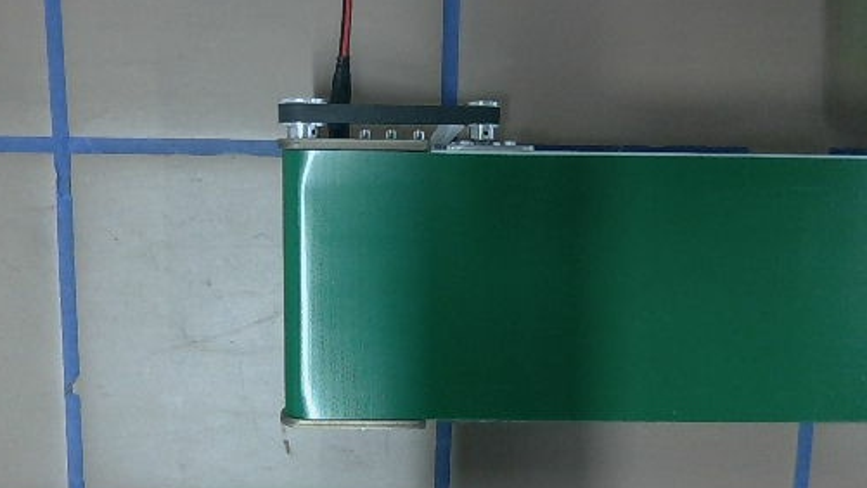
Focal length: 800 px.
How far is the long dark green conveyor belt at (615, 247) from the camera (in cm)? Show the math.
Real size ~ 14.6 cm
Endpoints: (615, 419), (616, 154)
Apparent size = sqrt((616 - 615)**2 + (419 - 154)**2) = 265 px
Distance from the camera = focal length * real size / apparent size = 800 * 14.6 / 265 = 44.1 cm
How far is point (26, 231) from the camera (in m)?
0.501
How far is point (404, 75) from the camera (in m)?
0.490
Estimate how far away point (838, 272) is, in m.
0.442
